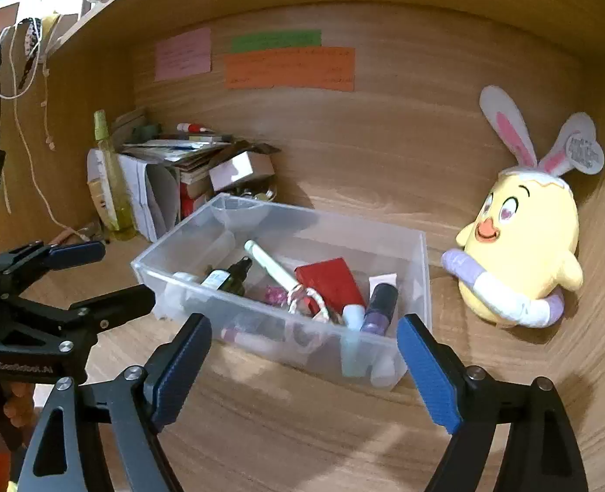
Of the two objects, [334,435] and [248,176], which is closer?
[334,435]

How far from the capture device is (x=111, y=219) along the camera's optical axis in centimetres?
36.3

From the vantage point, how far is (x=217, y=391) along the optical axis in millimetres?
196

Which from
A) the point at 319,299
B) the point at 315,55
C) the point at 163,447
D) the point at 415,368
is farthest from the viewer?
the point at 315,55

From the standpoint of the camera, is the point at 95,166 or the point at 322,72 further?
the point at 95,166

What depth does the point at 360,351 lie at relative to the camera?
0.576 feet

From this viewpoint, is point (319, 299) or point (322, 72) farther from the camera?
point (322, 72)

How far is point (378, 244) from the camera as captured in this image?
30.0cm

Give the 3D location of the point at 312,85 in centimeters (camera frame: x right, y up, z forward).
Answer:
(1.4, 22.2, 32.5)

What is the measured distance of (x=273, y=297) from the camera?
0.29 metres

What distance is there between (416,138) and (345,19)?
18.8 centimetres

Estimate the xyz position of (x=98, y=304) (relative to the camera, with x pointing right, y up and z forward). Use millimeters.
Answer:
(-103, -30, 105)

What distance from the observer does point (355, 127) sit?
0.34m

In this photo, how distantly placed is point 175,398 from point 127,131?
0.50 meters

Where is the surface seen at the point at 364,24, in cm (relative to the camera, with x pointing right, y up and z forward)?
(8.0, 28.4, 25.1)

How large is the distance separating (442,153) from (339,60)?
18.3 cm

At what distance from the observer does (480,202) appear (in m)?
0.31

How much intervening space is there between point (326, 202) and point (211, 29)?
35.7cm

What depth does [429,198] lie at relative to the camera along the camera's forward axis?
344 millimetres

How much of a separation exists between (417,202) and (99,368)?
1.450ft

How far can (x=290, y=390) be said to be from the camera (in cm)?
20.2

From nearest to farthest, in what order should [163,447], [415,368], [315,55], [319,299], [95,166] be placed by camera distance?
[415,368], [163,447], [319,299], [315,55], [95,166]

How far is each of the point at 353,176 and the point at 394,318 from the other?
0.21 meters
